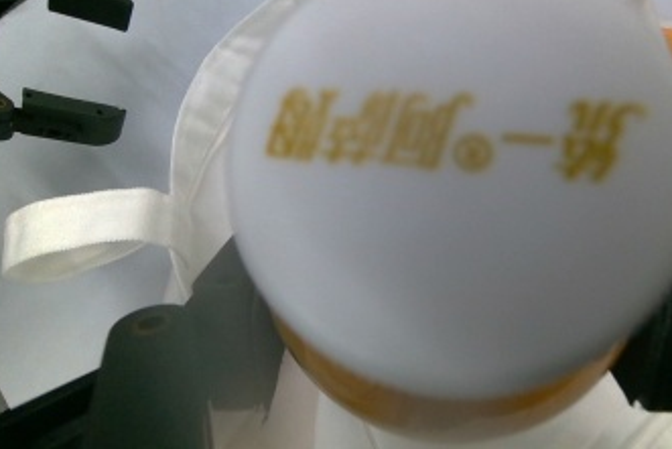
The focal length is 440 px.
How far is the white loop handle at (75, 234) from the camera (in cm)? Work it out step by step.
True span ~ 6.9 cm
Opposite edges: (4, 247), (171, 219)
Span in the image = sqrt((171 - 4)**2 + (247 - 219)**2) = 169 px
Distance = focal length * true span / span in the image = 440 * 6.9 / 169 = 18.0 cm
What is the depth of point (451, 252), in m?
0.059
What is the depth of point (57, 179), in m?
0.315
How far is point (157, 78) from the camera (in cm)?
31.9
